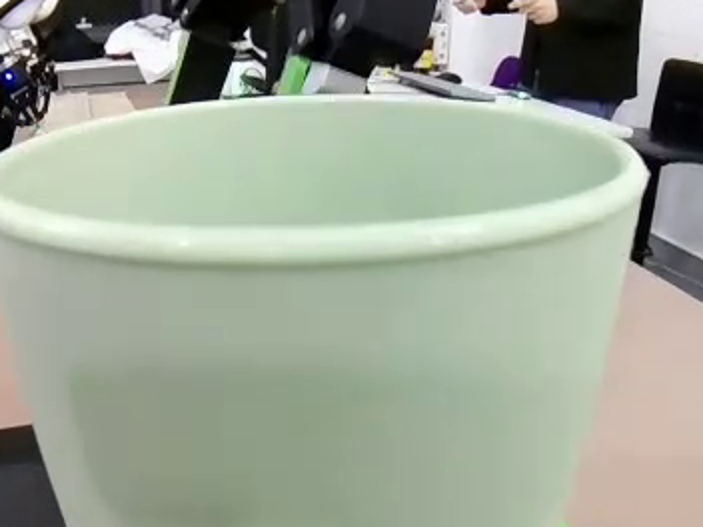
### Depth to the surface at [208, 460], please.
65 mm

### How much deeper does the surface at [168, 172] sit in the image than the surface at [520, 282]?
57 mm

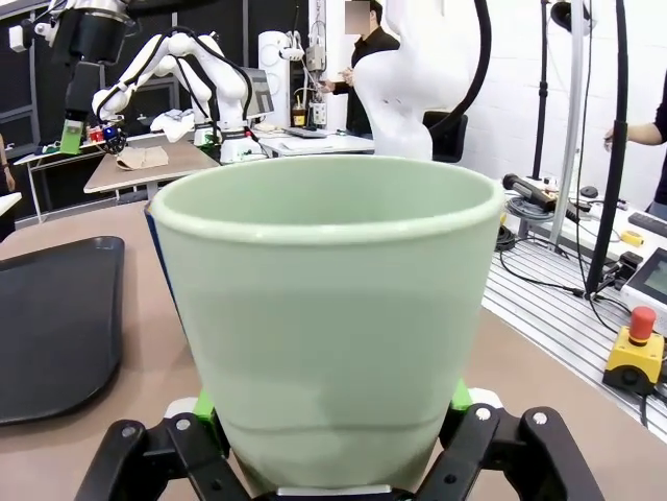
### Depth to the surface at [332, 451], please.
80 mm

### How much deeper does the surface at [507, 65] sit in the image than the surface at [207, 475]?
2226 mm

